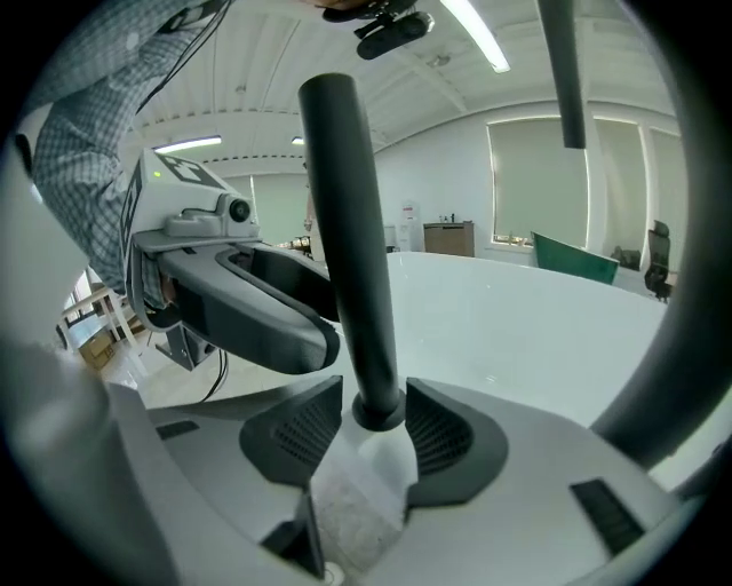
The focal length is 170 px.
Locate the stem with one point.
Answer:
[355, 251]

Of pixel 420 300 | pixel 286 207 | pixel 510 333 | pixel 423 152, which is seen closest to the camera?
pixel 510 333

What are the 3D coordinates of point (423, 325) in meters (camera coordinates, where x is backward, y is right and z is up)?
(-0.784, 0.256, -0.169)

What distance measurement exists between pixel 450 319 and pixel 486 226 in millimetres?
2886

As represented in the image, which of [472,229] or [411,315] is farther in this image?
[472,229]

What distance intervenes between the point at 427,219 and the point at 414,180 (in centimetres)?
94.7

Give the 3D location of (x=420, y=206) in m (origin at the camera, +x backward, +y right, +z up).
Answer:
(-3.515, 1.124, 1.850)

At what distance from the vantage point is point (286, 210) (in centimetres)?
421.7

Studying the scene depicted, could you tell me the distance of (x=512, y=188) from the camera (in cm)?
208.4

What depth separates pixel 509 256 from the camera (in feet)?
8.071

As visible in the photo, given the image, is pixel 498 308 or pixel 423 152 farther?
pixel 423 152

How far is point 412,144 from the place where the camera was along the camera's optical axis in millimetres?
3110

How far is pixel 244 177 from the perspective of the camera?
342.3 centimetres

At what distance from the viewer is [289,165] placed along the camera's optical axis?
3.733m

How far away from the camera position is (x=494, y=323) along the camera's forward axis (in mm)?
575

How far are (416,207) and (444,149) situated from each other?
1.354 m

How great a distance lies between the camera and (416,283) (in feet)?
2.604

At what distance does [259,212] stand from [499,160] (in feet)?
17.831
